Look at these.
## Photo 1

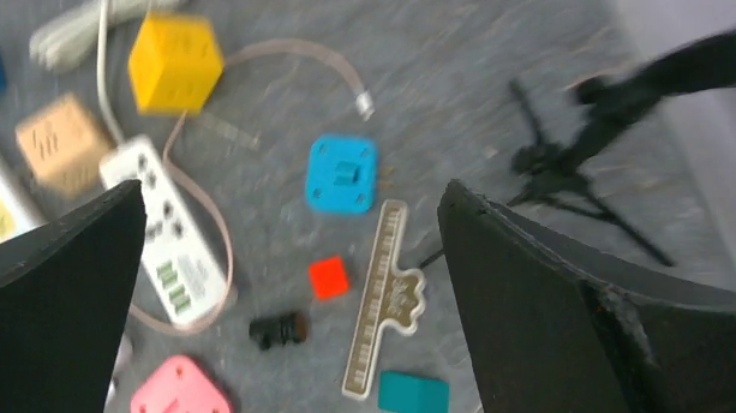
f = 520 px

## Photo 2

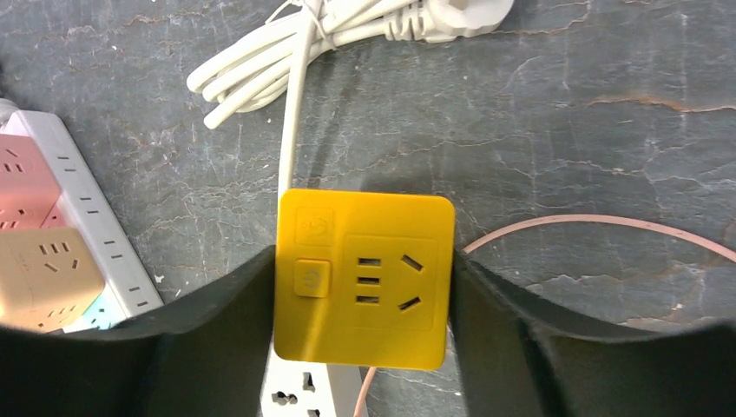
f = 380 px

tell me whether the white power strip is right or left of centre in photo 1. Left.
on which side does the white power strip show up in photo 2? Left.
